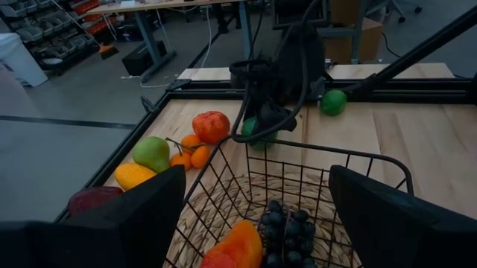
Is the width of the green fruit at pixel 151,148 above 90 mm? no
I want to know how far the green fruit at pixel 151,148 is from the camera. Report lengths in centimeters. about 45.7 cm
